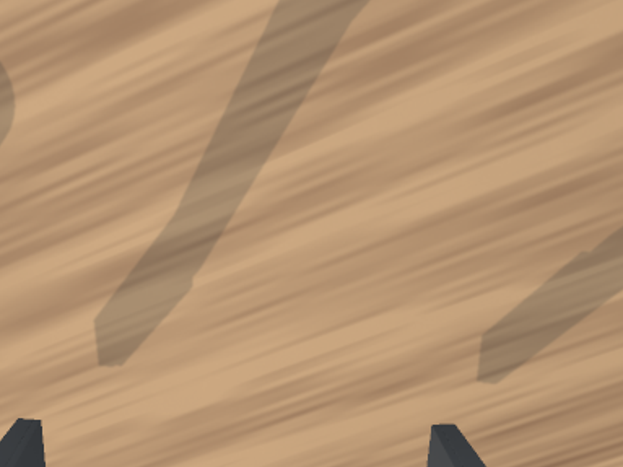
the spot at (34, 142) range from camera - 162 millimeters.
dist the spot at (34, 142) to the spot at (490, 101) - 114 millimeters.
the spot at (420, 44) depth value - 164 millimeters.
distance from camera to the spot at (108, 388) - 182 millimeters.
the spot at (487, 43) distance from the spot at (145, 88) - 83 millimeters.
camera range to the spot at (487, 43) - 165 millimeters.
